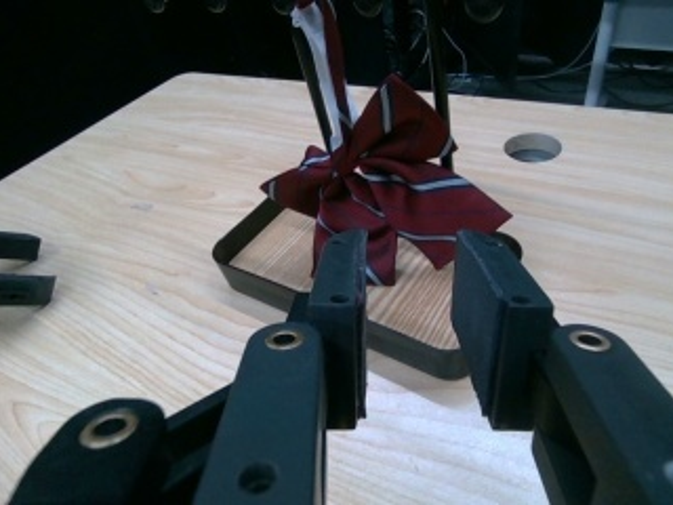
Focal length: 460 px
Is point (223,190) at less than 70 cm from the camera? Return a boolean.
true
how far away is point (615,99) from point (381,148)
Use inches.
around 67.1 in
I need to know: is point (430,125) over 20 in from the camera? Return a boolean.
false
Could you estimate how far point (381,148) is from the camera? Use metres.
around 0.256 m
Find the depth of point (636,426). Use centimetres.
around 5.1 cm
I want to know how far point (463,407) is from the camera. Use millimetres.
around 237 mm
